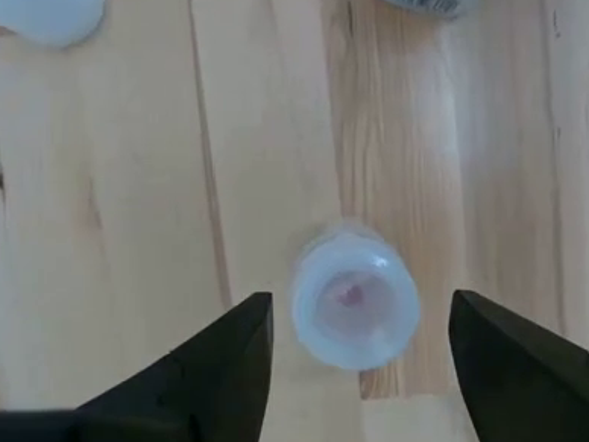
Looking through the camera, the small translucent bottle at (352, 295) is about 12.0 cm away.
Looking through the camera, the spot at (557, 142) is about 16.9 cm away.
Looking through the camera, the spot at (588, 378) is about 6.4 cm away.
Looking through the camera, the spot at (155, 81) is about 17.2 cm away.
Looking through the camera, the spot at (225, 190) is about 17.5 cm away.
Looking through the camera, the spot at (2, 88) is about 17.4 cm away.
